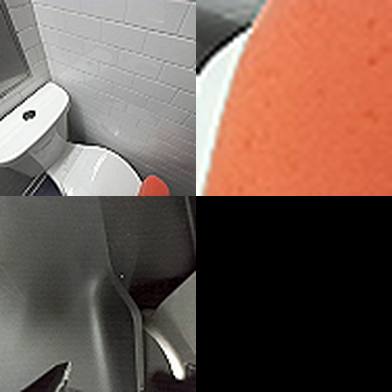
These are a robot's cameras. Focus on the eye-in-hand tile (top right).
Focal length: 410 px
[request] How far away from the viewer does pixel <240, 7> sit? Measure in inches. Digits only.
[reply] 23.7
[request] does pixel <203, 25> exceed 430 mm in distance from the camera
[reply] Yes
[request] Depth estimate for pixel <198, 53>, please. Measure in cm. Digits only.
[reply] 83.9
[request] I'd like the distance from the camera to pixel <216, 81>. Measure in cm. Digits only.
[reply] 50.0
